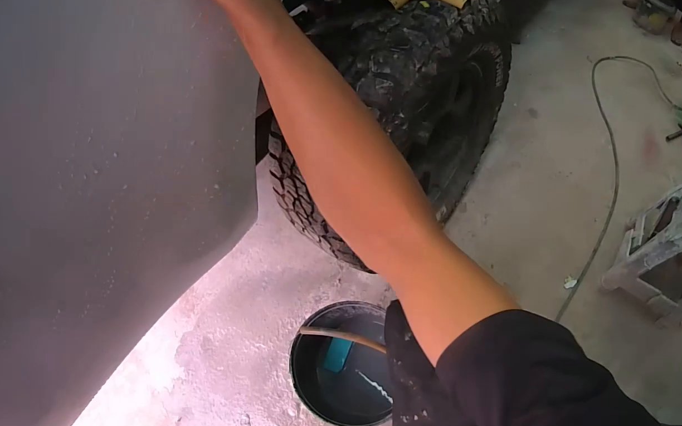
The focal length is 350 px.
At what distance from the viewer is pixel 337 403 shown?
0.902 meters

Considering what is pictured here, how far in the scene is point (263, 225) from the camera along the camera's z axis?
140.5cm

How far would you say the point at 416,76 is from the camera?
53.9 cm

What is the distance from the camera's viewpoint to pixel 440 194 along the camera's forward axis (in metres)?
1.091

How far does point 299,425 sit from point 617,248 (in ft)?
4.493

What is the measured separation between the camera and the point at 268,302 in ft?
4.124

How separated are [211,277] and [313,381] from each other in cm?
68.0

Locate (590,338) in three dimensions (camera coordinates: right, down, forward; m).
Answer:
(0.742, 0.386, 0.787)

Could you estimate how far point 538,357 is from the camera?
15.5cm

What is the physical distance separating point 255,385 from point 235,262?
1.642ft

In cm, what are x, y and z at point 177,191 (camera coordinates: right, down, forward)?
(-19.1, -2.6, 36.6)

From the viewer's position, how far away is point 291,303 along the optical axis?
1.229 meters

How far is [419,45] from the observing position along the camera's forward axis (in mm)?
524

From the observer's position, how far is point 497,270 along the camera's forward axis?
1.123 metres

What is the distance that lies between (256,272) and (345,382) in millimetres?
596

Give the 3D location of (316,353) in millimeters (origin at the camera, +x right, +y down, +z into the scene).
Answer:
(-82, 393, 916)

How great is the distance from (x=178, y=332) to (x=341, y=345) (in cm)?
81.0
